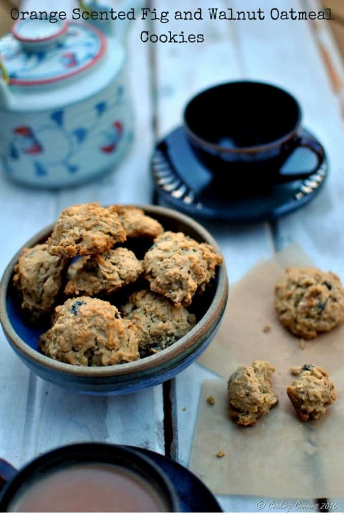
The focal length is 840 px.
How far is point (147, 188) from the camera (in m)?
0.71
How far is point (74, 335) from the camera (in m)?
0.50
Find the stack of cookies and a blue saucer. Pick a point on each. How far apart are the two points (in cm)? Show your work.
Stack of cookies: pixel (107, 272), depth: about 52.5 cm
Blue saucer: pixel (232, 192), depth: about 66.9 cm
Offset in the image plane: about 10.8 cm
Depth offset = 66.9 - 52.5 = 14.4 cm
Straight-line distance = sqrt(offset in the image plane^2 + depth offset^2) = sqrt(10.8^2 + 14.4^2) = 18.0 cm
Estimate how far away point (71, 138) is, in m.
0.67
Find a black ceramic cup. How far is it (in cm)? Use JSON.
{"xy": [247, 131], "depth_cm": 71.3}
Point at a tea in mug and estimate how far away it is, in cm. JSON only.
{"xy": [89, 490], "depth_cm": 44.6}
